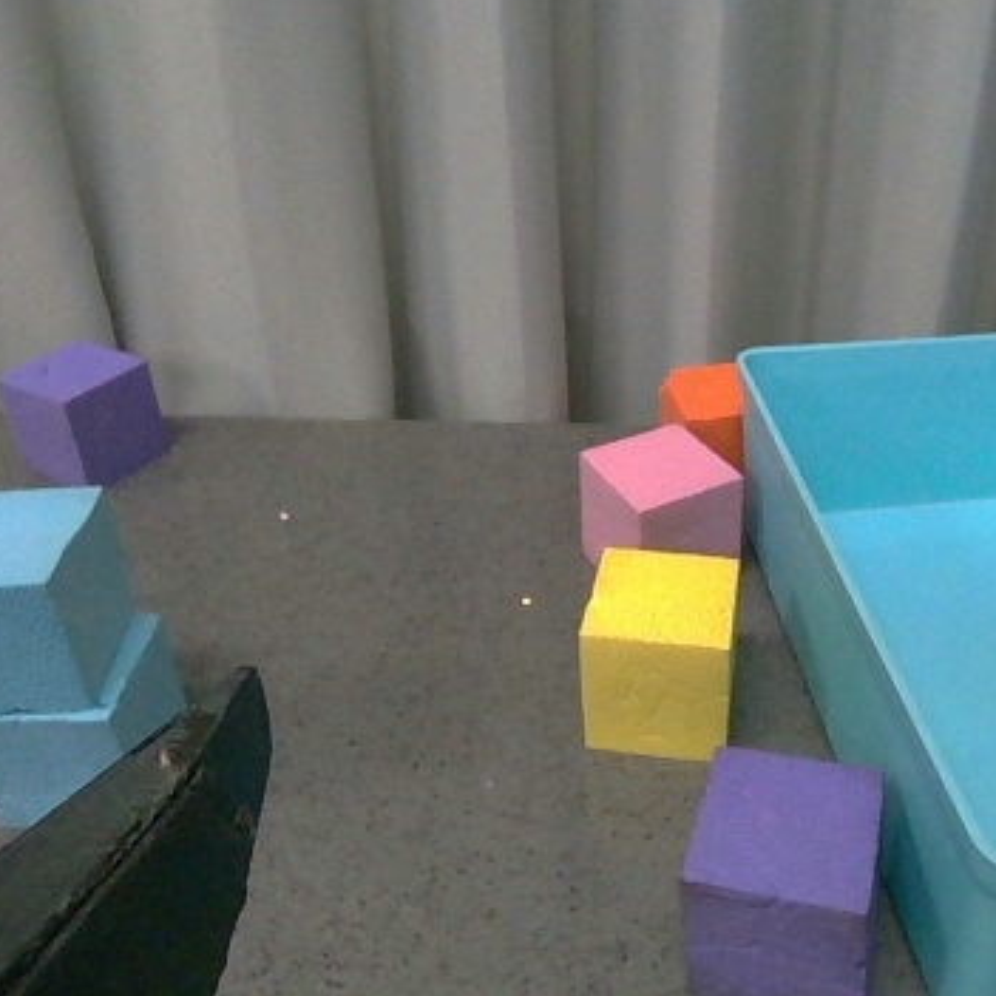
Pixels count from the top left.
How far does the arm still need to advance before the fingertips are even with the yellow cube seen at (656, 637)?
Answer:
Only counting the approach direction, the yellow cube seen at (656, 637) is forward of the fingertip plane by 10.5 in.
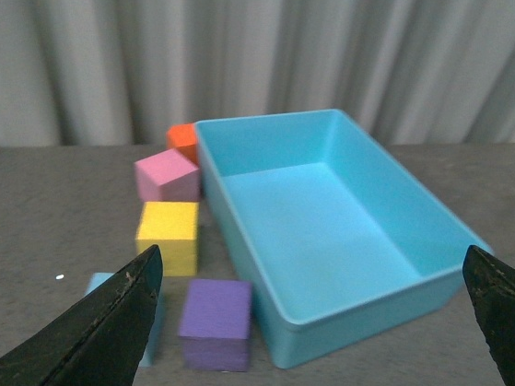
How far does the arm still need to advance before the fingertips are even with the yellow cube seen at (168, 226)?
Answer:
Only counting the approach direction, the yellow cube seen at (168, 226) is forward of the fingertip plane by 9.4 in.
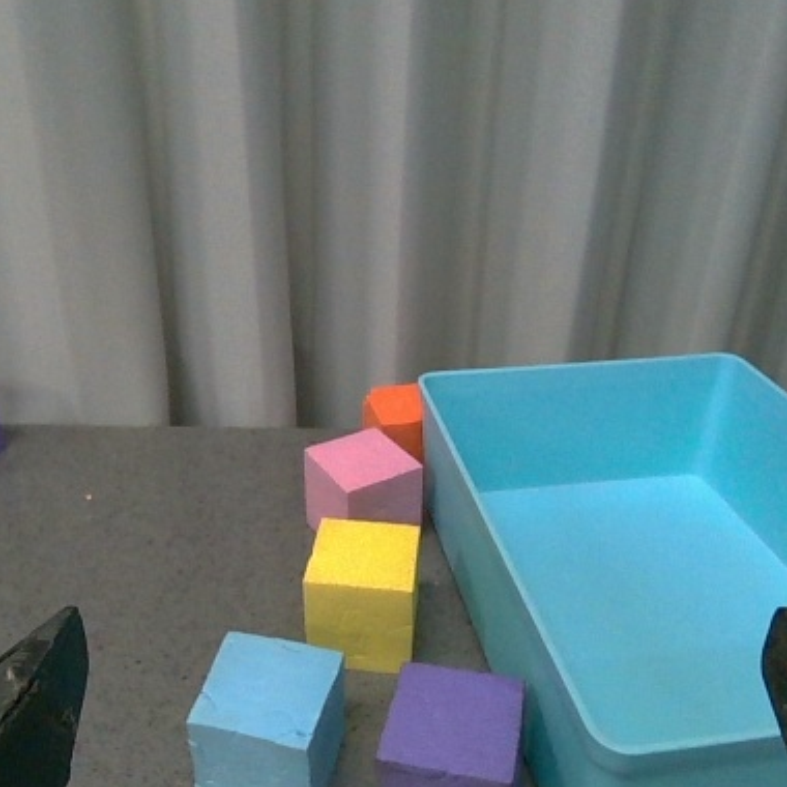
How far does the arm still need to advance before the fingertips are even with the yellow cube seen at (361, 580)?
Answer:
Only counting the approach direction, the yellow cube seen at (361, 580) is forward of the fingertip plane by 10.7 in.
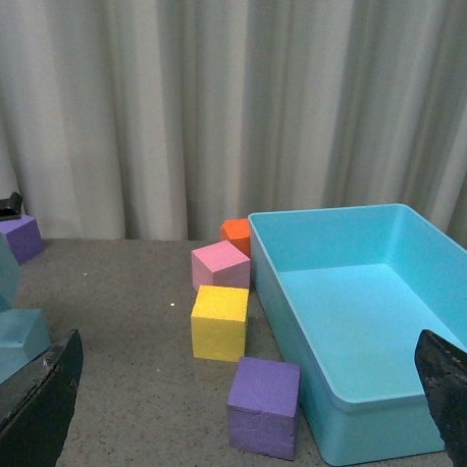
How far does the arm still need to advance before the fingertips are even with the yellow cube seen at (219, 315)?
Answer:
Only counting the approach direction, the yellow cube seen at (219, 315) is forward of the fingertip plane by 10.5 in.
